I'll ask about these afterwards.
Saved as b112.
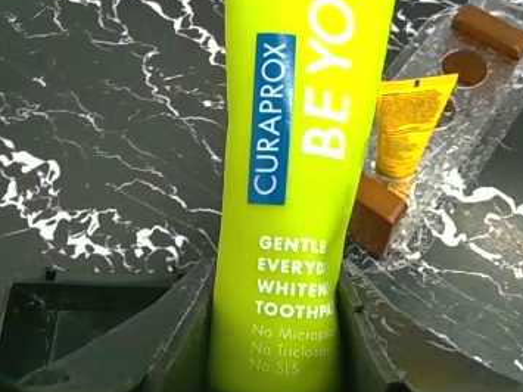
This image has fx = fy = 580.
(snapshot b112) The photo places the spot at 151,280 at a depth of 37.8 cm.
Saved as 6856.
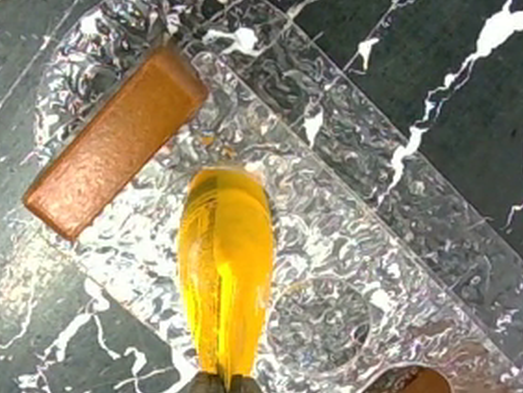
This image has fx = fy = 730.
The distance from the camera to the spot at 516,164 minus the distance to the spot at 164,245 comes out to 8.2 cm.
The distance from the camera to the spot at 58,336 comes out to 30.4 cm.
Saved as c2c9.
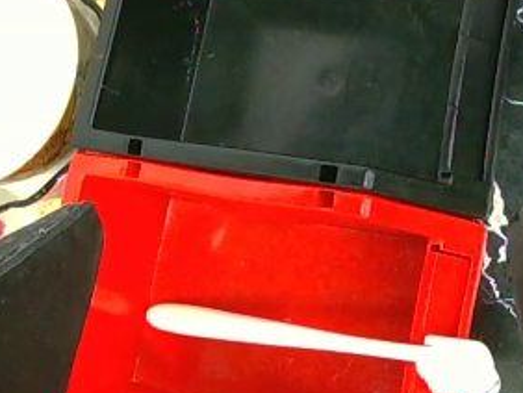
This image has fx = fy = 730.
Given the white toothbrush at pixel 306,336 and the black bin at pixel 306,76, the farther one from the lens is the black bin.
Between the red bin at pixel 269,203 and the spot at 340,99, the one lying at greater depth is the spot at 340,99.
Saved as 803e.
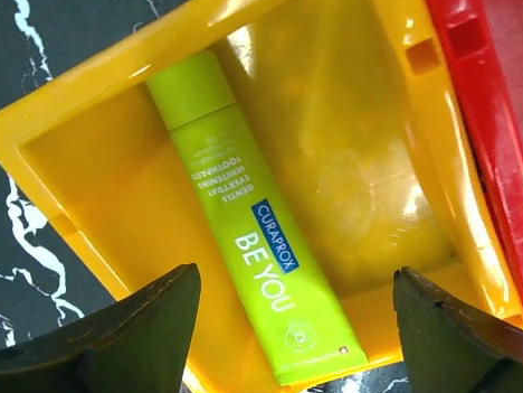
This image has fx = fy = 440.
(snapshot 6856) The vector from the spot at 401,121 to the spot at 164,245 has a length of 12.0 cm.
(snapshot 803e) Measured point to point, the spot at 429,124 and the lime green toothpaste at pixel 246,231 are 8.7 cm apart.
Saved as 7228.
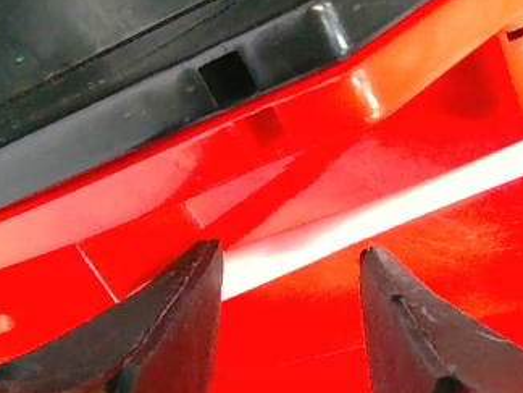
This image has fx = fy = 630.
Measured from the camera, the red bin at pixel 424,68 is 9.2 cm away.
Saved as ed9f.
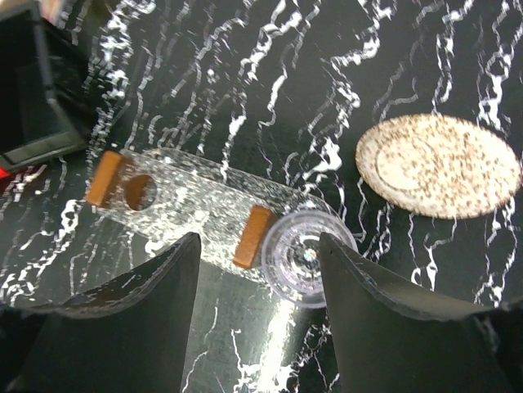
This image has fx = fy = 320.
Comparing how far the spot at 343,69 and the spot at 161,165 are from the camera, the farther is the spot at 343,69.
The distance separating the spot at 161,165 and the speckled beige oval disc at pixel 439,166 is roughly 30.6 cm.
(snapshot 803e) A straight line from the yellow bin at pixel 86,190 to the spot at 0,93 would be 9.6 cm long.
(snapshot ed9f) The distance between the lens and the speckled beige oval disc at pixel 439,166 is 35.8 cm.
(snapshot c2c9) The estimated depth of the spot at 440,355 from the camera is 28.1 cm.
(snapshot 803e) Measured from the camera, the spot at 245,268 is 17.7 cm away.
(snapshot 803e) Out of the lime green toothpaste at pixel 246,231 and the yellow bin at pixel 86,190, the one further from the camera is the lime green toothpaste.
